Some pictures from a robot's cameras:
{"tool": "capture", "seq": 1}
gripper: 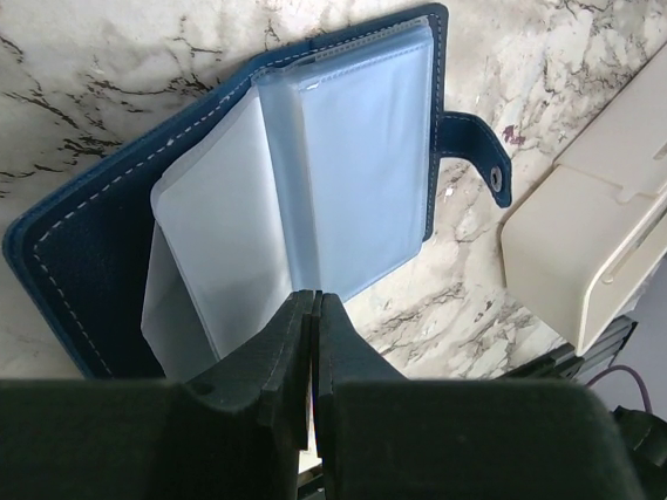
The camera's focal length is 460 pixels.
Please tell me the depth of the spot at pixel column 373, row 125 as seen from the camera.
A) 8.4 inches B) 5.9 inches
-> B)
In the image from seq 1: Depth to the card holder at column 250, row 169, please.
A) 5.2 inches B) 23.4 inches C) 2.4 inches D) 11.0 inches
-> A)
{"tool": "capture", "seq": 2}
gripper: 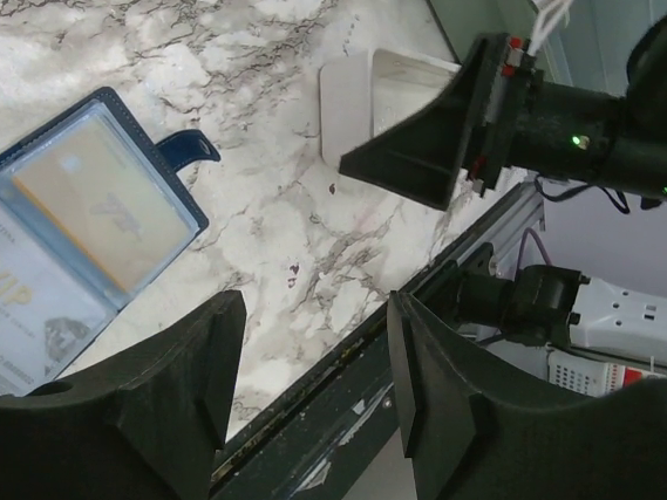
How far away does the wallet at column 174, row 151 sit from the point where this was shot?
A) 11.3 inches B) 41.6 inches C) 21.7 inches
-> A)
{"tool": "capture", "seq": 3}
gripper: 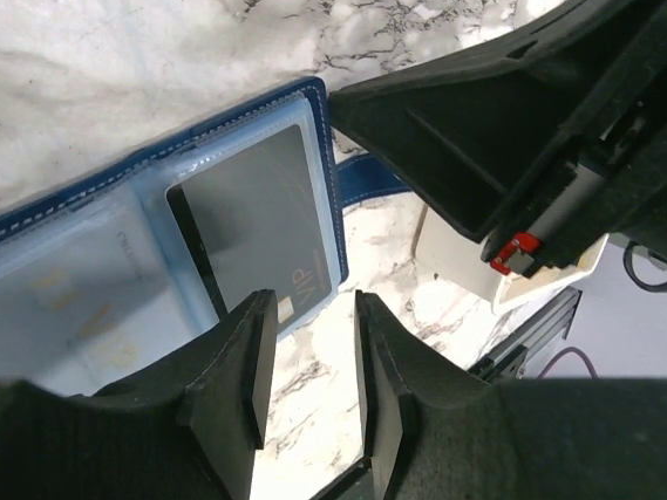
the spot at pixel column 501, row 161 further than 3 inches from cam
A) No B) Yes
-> B)
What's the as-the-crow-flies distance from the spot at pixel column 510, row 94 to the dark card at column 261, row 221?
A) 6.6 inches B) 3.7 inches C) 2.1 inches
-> B)
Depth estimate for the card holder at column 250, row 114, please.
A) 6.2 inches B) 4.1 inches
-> A)
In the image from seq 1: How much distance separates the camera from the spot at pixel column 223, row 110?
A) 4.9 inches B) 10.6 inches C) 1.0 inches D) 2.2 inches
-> A)
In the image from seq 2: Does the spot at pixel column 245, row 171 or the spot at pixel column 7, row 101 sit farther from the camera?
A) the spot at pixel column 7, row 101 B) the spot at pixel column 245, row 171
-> B)
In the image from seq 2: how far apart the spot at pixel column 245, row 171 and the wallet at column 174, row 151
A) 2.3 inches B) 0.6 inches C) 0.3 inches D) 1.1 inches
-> A)
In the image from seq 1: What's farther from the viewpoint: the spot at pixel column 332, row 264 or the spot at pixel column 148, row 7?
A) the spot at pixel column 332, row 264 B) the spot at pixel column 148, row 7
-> A)
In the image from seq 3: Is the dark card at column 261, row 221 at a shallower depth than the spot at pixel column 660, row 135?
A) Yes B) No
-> B)
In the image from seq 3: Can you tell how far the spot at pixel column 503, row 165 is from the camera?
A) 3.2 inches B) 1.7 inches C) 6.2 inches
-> C)
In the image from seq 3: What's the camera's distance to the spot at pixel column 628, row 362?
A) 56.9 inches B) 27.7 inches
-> B)
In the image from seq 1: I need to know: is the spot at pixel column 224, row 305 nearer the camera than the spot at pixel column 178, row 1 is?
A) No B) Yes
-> A)
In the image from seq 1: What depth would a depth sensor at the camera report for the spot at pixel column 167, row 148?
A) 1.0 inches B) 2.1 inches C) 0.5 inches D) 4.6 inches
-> D)
